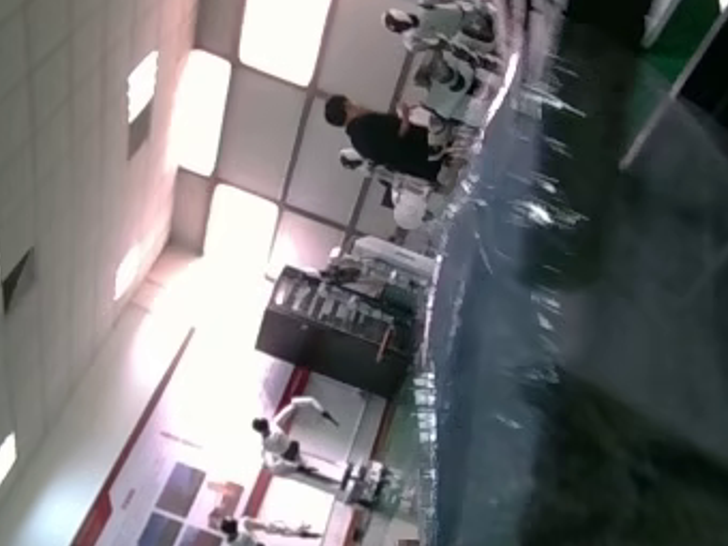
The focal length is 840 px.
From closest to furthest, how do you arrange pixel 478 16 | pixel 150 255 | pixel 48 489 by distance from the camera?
1. pixel 478 16
2. pixel 48 489
3. pixel 150 255

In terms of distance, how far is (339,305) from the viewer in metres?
8.37

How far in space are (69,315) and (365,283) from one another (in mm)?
2901

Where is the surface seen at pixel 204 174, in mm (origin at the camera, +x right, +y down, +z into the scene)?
(-1771, -1100, 9419)

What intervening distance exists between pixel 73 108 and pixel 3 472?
11.707 feet

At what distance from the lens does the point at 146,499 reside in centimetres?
828.2

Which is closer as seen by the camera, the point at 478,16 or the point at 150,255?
the point at 478,16

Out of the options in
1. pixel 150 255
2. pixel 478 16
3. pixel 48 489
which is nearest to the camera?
pixel 478 16

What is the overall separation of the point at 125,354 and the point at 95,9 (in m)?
3.90

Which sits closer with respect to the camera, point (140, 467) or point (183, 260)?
point (140, 467)

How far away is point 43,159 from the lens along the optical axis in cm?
651.0

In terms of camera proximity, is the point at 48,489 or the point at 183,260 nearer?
the point at 48,489

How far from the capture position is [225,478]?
8.45 metres

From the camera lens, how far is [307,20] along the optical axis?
328.69 inches

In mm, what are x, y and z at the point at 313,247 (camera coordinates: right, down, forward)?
(-565, -295, 9603)

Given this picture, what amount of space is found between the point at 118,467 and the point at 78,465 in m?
0.40

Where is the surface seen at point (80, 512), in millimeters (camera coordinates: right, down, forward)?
(-2724, 2306, 8171)

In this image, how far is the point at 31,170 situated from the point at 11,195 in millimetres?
266

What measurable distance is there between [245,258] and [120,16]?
3.50 m

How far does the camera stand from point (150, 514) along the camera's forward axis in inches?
323.53

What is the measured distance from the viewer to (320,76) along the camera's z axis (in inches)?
339.63

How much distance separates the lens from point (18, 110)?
5842 mm

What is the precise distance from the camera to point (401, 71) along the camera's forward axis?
839.0 cm
